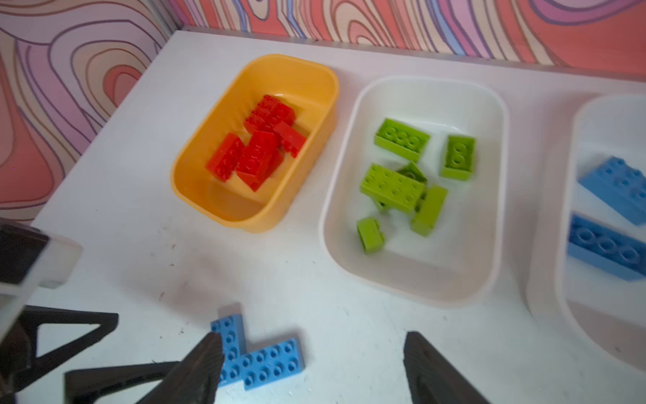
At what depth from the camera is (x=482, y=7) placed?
14.26 inches

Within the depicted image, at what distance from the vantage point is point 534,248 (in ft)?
0.862

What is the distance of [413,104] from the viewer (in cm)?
33.4

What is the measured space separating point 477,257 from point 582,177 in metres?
0.164

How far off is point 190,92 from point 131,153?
0.507 ft

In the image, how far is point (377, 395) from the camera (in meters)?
0.245

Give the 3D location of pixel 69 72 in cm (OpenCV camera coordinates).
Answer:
(-49.5, -23.8, 45.3)

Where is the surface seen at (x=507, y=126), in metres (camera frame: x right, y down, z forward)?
(0.189, -0.072, 0.262)

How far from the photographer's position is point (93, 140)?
1.687 feet

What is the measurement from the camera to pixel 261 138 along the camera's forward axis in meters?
0.330

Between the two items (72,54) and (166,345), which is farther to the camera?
(72,54)

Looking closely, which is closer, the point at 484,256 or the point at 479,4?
the point at 484,256

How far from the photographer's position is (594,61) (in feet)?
1.194

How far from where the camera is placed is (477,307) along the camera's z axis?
0.262m

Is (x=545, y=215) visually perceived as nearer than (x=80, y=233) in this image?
Yes

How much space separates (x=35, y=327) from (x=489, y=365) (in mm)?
415

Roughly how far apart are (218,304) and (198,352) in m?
0.256

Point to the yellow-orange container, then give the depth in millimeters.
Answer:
(188,197), 312 millimeters
